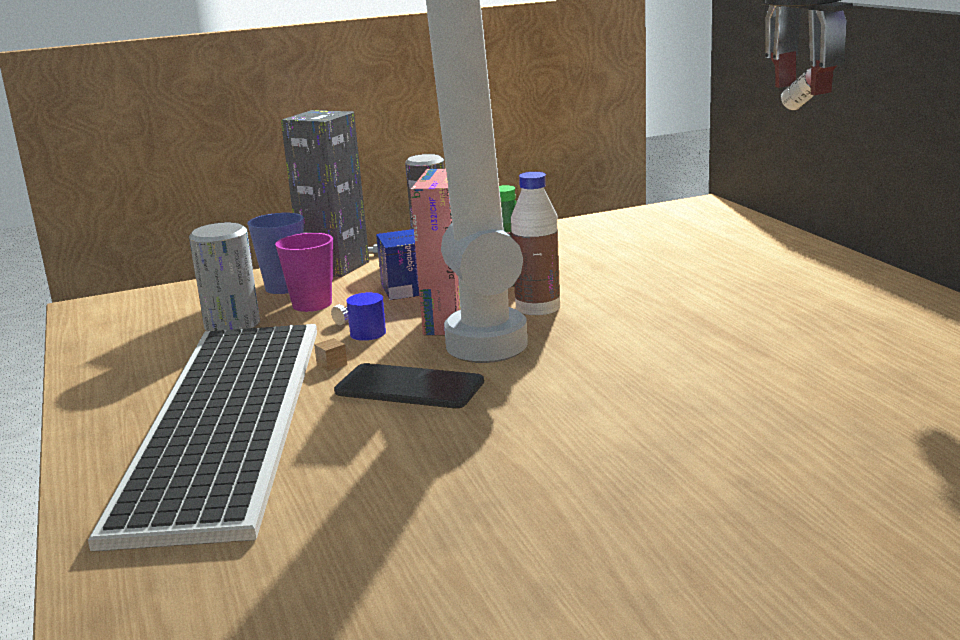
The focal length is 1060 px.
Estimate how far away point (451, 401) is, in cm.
102.6
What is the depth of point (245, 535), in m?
0.826
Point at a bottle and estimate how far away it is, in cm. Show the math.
Pixel: (536, 248)
Edge pixels: (532, 172), (537, 314)
Span in pixels = sqrt((537 - 532)**2 + (314 - 172)**2) = 142 px
True span ~ 16.7 cm
Depth = focal length * true span / span in pixels = 1060 * 16.7 / 142 = 124.7 cm
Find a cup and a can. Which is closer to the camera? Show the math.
Cup: at (268, 248), depth ~ 134.4 cm
Can: at (224, 277), depth ~ 121.5 cm
Comparison: 121.5 < 134.4
Answer: can
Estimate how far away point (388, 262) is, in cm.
130.8
